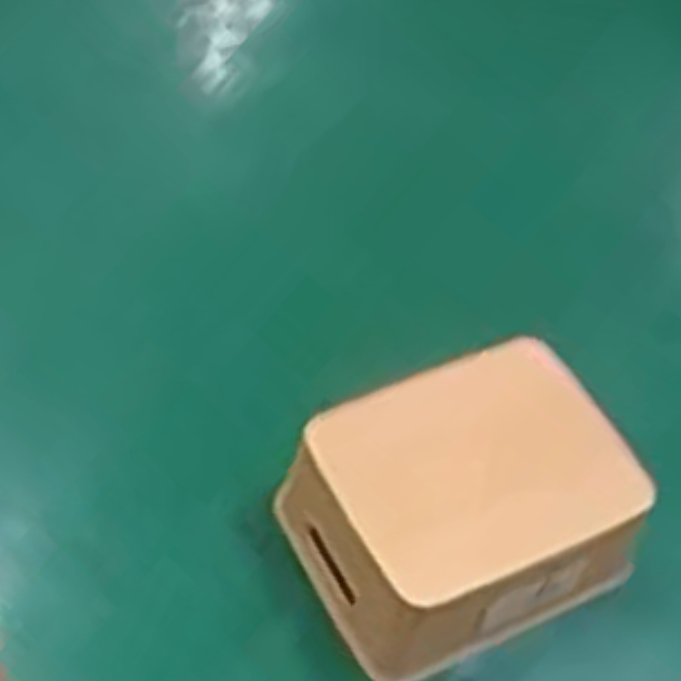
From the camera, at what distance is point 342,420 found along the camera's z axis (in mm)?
1119

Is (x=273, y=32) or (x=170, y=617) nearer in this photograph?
(x=170, y=617)

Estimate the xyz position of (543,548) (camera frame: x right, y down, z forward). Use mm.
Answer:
(145, 147, 1091)

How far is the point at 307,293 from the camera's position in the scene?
1.548 m

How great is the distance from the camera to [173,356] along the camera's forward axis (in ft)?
5.276

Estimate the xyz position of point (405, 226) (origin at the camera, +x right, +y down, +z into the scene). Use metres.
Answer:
(0.067, -0.118, 1.537)

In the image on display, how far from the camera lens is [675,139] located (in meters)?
1.981

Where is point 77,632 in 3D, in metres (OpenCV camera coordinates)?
(-0.196, 0.215, 1.122)

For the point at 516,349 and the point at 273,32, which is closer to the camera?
the point at 516,349

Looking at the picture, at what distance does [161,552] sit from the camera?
46.91 inches

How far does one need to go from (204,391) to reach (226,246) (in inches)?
6.72

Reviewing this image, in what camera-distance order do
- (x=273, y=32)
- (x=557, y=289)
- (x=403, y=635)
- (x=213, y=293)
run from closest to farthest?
(x=403, y=635)
(x=557, y=289)
(x=213, y=293)
(x=273, y=32)

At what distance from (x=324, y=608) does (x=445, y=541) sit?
12.9cm

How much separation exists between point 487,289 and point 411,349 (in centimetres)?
9.6

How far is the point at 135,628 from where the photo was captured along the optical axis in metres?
1.140

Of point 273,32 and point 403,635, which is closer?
point 403,635

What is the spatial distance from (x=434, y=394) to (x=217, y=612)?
9.30 inches

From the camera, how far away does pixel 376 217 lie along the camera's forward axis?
5.070ft

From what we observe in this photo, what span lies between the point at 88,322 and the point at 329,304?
30.3cm

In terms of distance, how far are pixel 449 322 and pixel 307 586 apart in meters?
0.379

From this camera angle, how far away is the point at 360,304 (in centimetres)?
151.4

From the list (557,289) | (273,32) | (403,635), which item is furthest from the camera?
(273,32)

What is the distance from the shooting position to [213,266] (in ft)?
5.325
